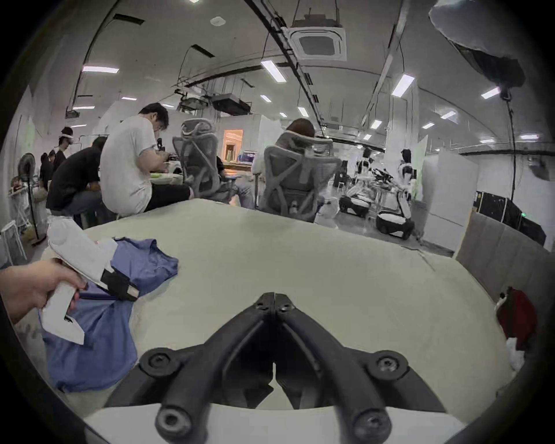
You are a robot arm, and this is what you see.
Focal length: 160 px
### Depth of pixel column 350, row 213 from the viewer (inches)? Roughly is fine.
Roughly 134 inches.

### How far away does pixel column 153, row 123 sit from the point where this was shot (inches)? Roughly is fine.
I'd say 31 inches.

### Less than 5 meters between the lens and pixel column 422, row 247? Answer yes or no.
Yes.

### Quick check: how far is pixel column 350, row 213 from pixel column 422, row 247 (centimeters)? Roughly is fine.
Looks like 169 centimeters.

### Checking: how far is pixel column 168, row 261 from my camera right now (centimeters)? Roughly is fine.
Depth: 41 centimeters.

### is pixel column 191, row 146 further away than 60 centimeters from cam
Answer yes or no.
Yes.

